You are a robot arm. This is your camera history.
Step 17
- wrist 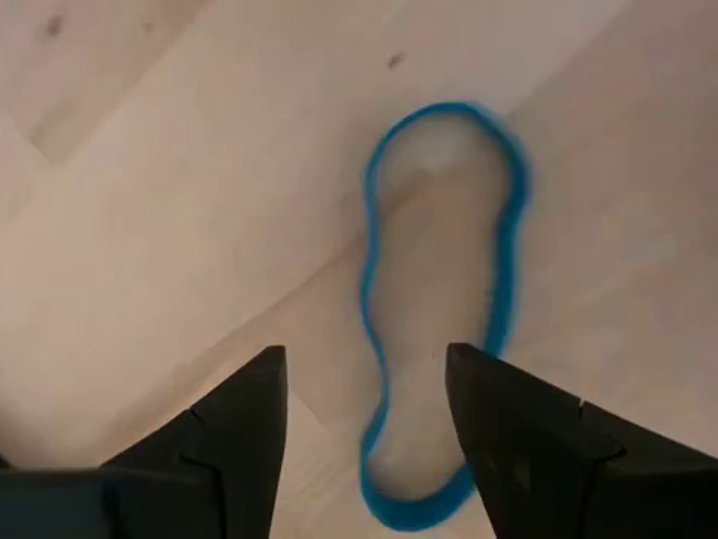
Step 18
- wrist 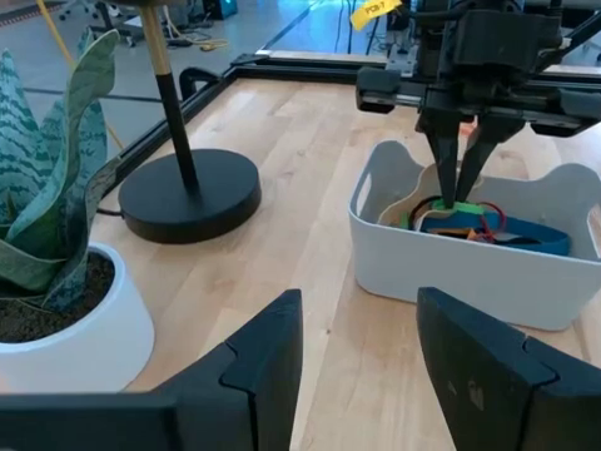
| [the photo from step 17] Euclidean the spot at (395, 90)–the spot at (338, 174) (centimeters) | 3.4 |
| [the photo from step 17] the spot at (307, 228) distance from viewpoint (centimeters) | 17.8 |
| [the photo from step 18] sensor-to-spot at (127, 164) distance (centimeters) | 52.0 |
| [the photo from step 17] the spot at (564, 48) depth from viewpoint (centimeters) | 16.5 |
